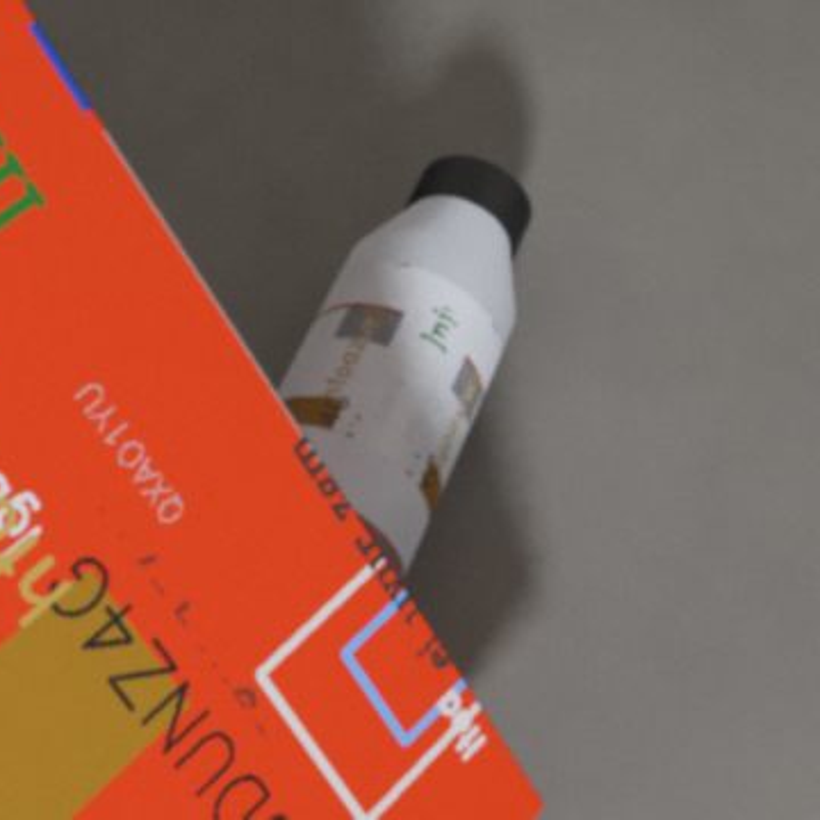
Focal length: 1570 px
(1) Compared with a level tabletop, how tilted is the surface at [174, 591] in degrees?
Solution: approx. 49 degrees
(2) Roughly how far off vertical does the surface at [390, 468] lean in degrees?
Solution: approx. 51 degrees
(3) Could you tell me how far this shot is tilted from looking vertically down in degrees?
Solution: approx. 35 degrees
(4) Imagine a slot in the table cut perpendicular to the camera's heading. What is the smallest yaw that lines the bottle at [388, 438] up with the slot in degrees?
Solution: approx. 69 degrees
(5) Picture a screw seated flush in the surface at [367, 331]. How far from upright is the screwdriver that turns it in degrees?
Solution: approx. 9 degrees
